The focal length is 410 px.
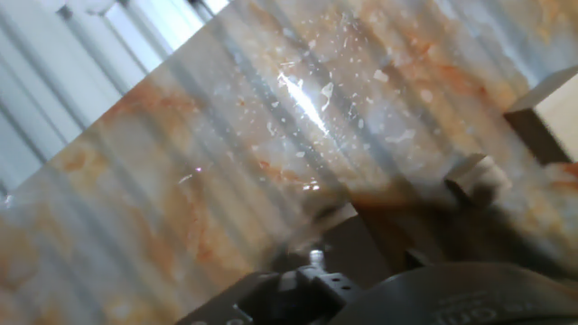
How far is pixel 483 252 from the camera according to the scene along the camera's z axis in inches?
13.10

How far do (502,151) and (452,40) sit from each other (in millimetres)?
96

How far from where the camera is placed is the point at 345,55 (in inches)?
12.80

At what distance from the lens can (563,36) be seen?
0.32 m

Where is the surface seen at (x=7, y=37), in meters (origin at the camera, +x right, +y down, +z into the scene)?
(-0.236, -0.104, 0.335)

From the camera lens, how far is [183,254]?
34.2cm

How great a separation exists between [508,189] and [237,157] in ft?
0.68

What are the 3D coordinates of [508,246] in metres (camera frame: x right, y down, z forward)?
(0.172, 0.066, 0.332)

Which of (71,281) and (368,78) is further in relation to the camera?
(71,281)

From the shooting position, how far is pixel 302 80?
32.8 centimetres

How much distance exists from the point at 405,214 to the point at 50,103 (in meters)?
0.30

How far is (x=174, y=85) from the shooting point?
332mm

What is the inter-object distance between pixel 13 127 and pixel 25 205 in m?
0.07

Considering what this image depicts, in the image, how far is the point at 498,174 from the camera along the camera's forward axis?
0.975ft

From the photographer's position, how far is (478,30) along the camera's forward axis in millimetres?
320

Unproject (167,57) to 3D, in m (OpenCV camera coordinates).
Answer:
(-0.103, -0.087, 0.331)

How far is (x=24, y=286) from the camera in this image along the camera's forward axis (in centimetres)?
34.9

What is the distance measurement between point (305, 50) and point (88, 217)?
0.742 feet

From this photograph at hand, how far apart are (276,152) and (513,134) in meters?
0.19
